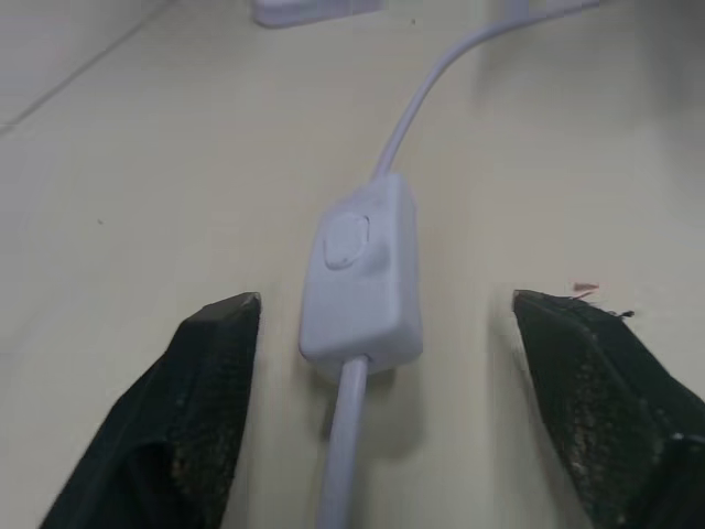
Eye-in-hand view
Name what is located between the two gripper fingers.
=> a white inline switch on a cord
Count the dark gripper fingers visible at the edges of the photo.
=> two
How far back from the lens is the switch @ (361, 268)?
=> About 9.2 centimetres
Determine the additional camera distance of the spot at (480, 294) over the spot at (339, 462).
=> About 3.9 centimetres
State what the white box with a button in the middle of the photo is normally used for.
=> turning a device on or off
